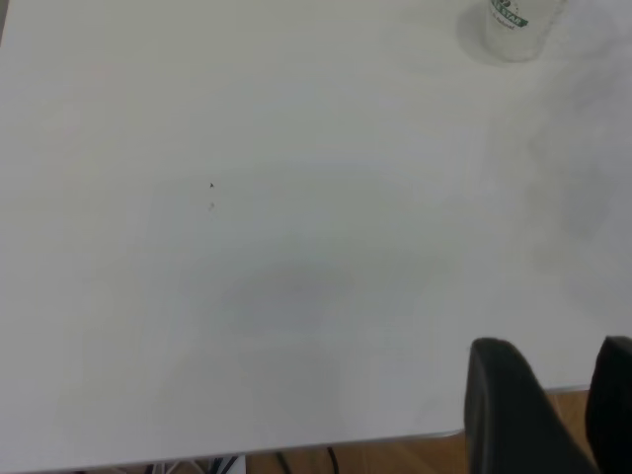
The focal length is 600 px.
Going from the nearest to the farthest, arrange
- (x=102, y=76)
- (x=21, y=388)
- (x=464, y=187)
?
(x=21, y=388) → (x=464, y=187) → (x=102, y=76)

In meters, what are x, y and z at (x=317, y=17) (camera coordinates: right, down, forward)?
(-0.006, -0.240, 0.641)

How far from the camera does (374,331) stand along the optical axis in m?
0.495

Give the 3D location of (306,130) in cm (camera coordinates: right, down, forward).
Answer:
(-1.6, -10.9, 58.0)

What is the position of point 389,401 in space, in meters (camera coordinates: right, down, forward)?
(0.052, 0.122, 0.471)

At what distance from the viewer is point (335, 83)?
23.78 inches

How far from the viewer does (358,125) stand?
582 mm

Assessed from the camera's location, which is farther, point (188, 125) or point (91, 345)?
point (188, 125)

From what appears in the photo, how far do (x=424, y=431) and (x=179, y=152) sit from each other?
0.331 meters

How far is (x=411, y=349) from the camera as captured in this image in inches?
19.19

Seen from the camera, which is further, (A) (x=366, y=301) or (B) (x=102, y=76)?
(B) (x=102, y=76)

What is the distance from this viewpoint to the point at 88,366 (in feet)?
1.599

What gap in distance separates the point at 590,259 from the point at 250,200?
299 millimetres

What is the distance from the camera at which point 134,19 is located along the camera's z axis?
646mm

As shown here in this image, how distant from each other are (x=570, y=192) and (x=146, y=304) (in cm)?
38.3

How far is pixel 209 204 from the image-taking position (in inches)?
21.58

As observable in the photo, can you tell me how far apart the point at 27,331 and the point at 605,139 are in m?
0.537

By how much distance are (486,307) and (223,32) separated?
38.7 cm

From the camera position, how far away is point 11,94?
60.6 cm

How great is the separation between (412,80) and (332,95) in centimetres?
8.1

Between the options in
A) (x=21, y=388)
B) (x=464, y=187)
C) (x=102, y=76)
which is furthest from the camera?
(x=102, y=76)

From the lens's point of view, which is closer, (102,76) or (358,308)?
(358,308)

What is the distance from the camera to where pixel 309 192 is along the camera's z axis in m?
0.552
